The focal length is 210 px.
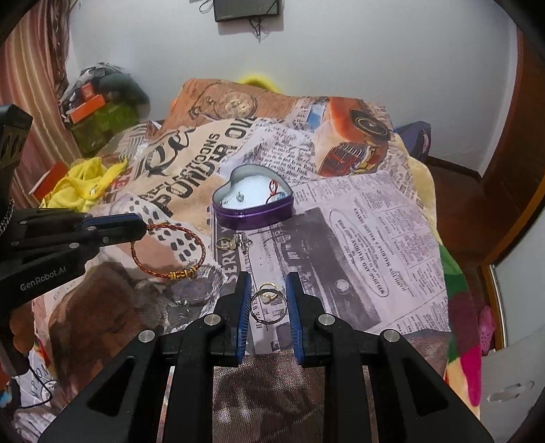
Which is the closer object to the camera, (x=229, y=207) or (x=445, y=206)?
(x=229, y=207)

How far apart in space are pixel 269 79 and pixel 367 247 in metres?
1.355

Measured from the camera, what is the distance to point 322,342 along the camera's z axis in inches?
2.73

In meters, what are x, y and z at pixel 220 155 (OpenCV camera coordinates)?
(-0.091, -0.118, 0.363)

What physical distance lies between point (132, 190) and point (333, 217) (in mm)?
293

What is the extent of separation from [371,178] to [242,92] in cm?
50.4

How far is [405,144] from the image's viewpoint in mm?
1108

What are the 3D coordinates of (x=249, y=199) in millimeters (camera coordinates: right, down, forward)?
(-29, -28, 271)

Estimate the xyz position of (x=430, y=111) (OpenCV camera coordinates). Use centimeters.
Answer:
(115.0, -80.1, 107.6)

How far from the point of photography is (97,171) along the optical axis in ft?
1.730

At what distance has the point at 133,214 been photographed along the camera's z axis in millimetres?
149

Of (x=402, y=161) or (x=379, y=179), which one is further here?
(x=402, y=161)

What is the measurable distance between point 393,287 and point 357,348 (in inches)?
6.34

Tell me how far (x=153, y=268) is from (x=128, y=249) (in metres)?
0.040

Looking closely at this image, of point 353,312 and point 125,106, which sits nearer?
point 353,312

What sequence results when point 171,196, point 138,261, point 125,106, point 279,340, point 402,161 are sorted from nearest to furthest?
1. point 279,340
2. point 138,261
3. point 171,196
4. point 402,161
5. point 125,106

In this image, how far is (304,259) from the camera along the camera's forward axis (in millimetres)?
219

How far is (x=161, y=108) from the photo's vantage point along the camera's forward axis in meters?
1.380

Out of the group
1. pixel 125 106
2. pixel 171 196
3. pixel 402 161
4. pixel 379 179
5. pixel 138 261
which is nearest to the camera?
pixel 138 261

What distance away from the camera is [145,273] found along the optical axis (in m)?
0.180

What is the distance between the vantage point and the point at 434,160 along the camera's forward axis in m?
1.356

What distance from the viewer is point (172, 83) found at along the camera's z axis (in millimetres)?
1217

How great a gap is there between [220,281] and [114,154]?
1060 millimetres
